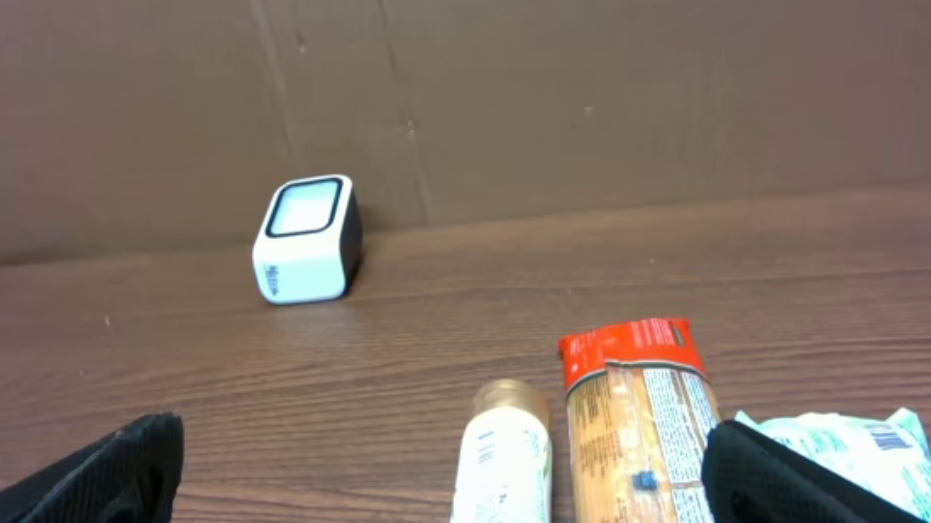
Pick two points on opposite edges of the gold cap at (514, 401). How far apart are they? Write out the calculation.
Actual span ≈ 3.9 cm
Opposite edges: (477, 394), (547, 407)
Span in the image = √((547 − 477)² + (407 − 394)²) = 71 px
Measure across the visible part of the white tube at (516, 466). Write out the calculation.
Actual span ≈ 4.5 cm
Opposite edges: (459, 466), (550, 466)
Span in the image = 550 − 459 = 91 px
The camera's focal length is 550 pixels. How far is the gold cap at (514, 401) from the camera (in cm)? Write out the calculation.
Distance = focal length × actual span ÷ span in the image = 550 × 3.9 ÷ 71 = 30.2 cm
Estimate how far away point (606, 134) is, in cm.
58.2
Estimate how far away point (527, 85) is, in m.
0.575
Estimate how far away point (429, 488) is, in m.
0.314
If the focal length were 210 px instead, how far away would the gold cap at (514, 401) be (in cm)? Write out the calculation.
Distance = focal length × actual span ÷ span in the image = 210 × 3.9 ÷ 71 = 11.5 cm
